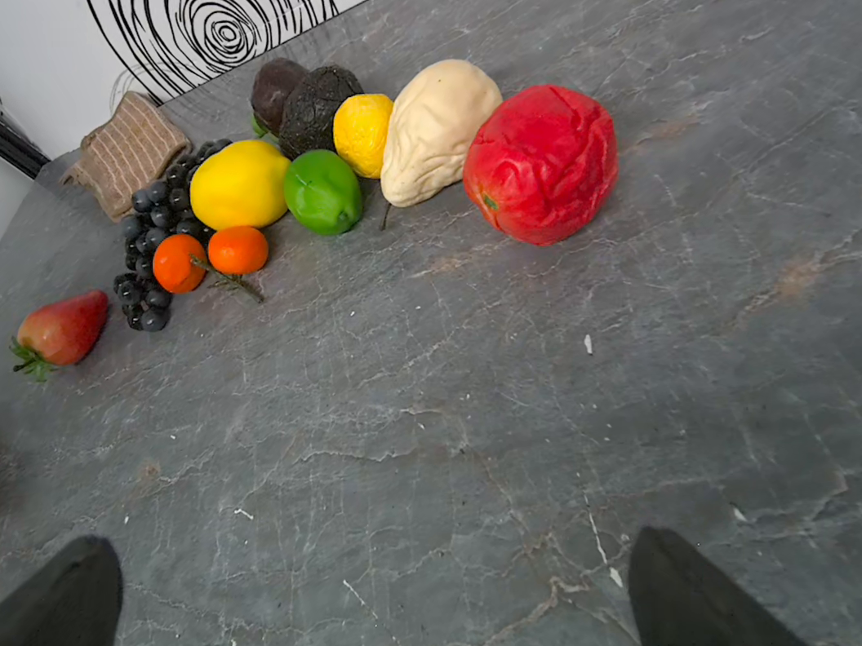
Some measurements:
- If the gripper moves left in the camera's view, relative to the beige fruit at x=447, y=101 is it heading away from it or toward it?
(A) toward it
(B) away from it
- (B)
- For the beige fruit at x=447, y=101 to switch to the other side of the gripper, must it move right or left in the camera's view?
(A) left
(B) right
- (A)
